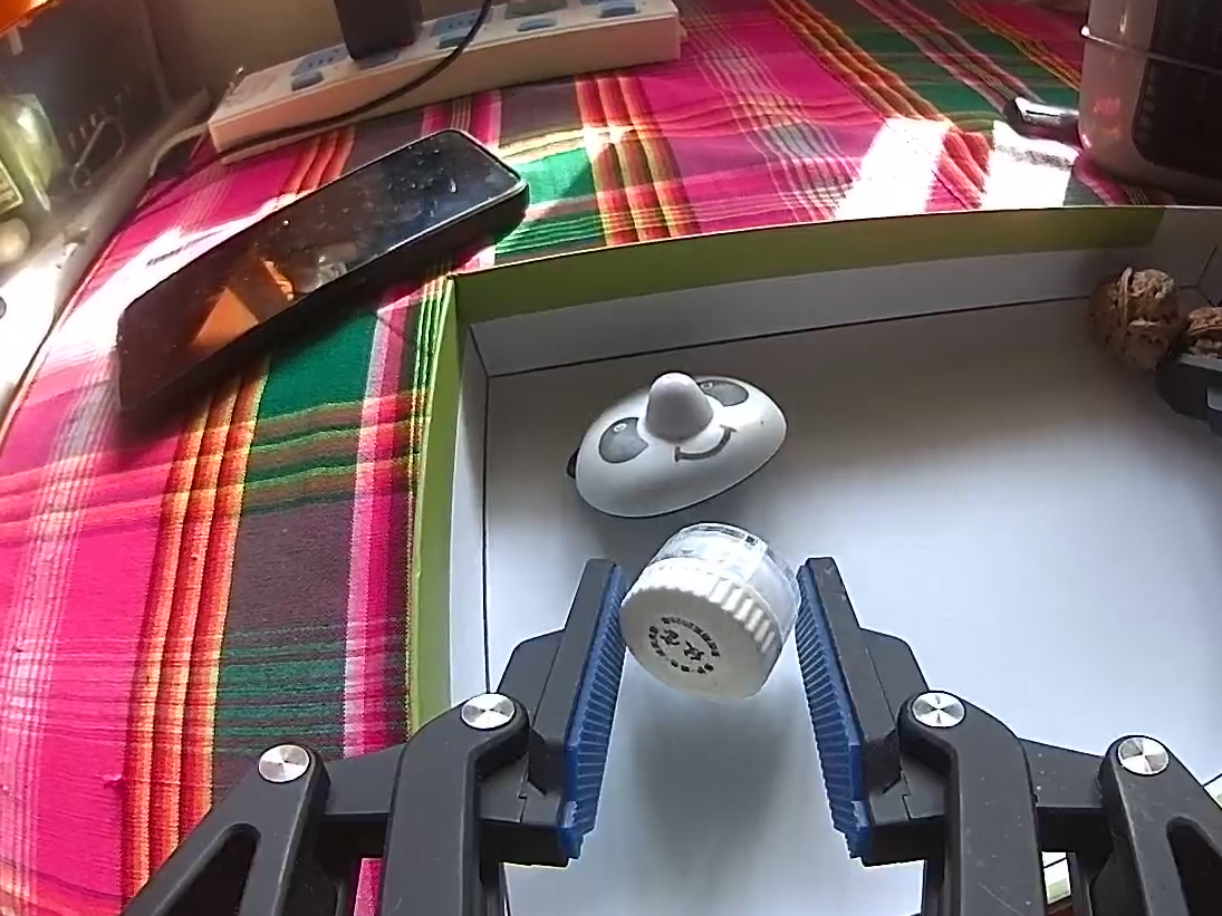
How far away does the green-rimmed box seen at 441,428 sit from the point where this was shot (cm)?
13 cm
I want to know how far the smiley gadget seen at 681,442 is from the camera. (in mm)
132 mm
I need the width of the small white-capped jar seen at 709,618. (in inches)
1 in
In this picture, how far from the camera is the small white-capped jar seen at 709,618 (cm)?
10 cm
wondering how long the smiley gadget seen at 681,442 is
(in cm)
4 cm
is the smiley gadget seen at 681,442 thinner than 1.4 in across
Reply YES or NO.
YES
